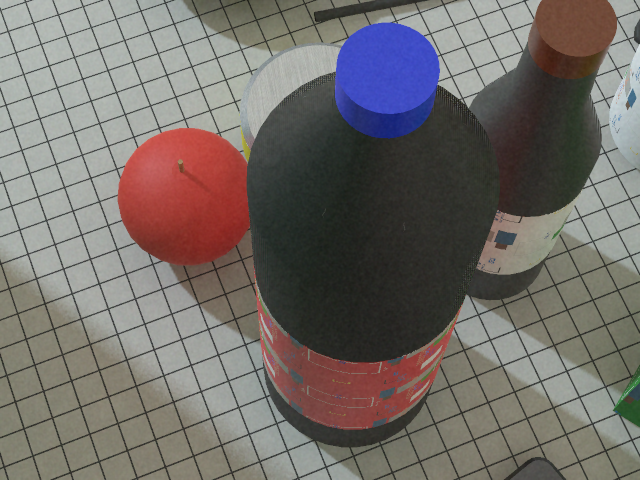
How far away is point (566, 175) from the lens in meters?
0.538

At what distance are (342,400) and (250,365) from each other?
112 millimetres

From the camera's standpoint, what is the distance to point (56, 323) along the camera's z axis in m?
0.665

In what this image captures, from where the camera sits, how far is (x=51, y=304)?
668 millimetres

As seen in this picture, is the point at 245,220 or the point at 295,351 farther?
the point at 245,220

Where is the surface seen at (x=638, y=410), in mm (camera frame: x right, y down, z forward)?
(157, 84, 630)

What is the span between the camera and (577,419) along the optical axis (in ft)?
2.134

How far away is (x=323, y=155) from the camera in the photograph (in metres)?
0.399

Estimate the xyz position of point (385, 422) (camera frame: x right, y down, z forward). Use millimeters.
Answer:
(31, 86, 605)

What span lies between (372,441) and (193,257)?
0.128 meters

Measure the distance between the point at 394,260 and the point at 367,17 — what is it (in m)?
0.346

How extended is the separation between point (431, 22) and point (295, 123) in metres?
0.338

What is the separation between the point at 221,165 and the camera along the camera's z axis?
2.075 feet

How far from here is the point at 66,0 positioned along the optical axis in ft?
2.413

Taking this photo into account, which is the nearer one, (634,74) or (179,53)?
(634,74)

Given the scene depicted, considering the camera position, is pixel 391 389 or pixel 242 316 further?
pixel 242 316

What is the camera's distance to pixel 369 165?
0.391 meters

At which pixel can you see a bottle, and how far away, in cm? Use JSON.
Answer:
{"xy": [366, 235], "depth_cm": 40.9}
